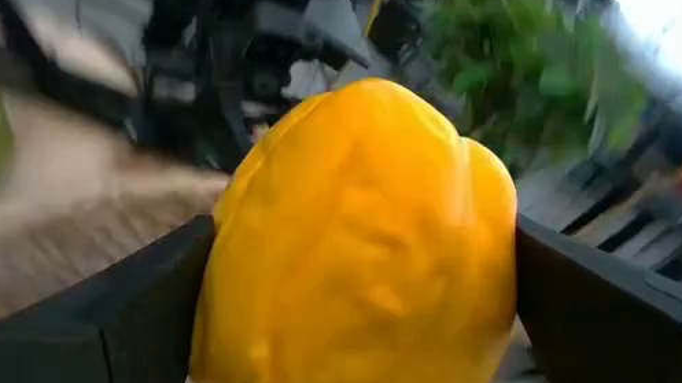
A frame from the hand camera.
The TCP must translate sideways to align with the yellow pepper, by 0.3 cm to the left.
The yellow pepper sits 8.4 cm from the camera.
